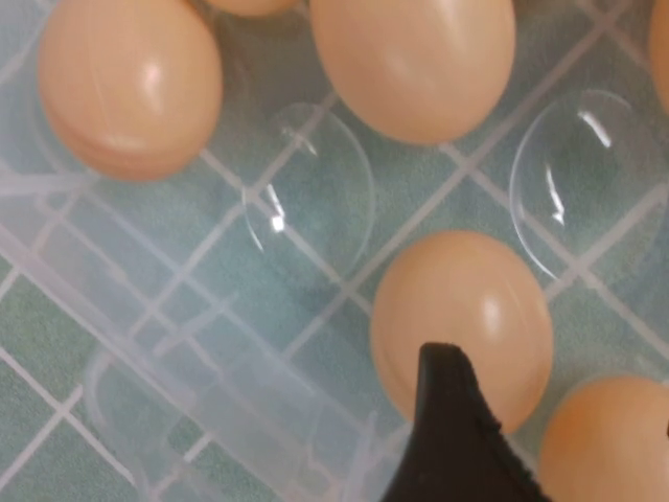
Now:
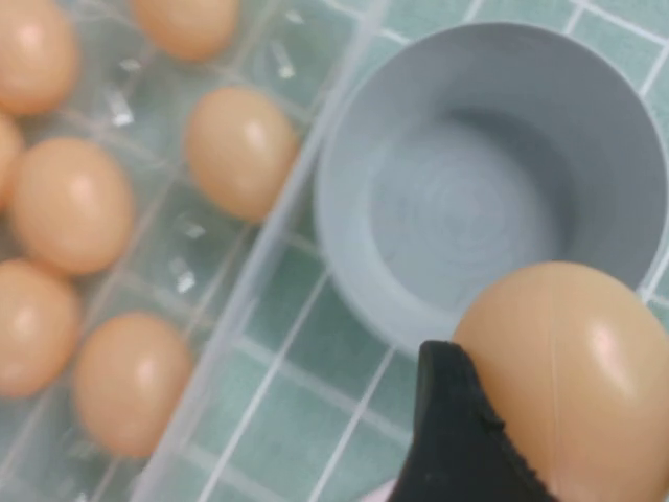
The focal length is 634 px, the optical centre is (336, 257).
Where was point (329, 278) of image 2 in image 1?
out of view
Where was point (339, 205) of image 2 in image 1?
out of view
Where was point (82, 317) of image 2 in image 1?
out of view
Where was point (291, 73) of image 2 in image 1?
out of view
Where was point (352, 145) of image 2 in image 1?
out of view
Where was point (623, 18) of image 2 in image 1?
out of view
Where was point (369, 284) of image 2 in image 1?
out of view
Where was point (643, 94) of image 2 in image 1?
out of view
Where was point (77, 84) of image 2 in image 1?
out of view
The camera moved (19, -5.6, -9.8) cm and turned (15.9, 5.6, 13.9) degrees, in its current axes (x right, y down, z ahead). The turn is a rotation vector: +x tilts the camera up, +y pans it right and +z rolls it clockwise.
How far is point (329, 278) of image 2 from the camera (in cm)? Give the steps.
Match in image 1: out of view, so can't triangulate
Depth ≈ 26.8 cm
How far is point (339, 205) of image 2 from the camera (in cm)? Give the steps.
Match in image 1: out of view, so can't triangulate
Depth ≈ 24.5 cm
